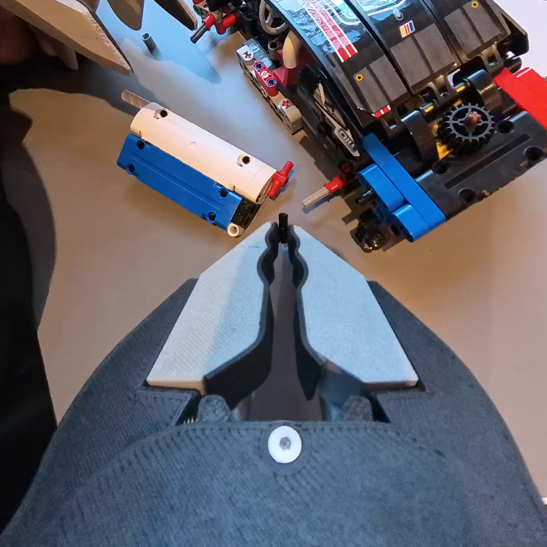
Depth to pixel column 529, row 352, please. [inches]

5.4 in

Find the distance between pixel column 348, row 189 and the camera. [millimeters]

163 mm

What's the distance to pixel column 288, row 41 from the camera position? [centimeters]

12.2 cm

